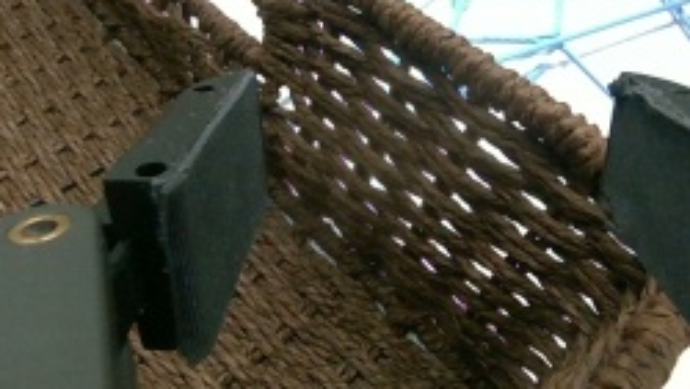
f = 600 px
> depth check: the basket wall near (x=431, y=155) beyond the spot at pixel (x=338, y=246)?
no
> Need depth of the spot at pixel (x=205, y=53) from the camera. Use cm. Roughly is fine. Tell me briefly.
About 23 centimeters from the camera.
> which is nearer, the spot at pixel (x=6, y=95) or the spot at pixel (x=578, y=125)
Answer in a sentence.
It looks like the spot at pixel (x=578, y=125) is nearer.
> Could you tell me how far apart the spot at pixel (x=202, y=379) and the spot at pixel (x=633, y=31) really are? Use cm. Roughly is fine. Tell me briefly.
About 32 centimeters, straight-line.
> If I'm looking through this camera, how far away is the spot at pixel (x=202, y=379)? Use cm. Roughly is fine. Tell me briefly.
Depth: 20 centimeters.
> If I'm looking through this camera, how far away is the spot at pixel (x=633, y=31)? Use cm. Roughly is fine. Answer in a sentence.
Its depth is about 35 centimeters.
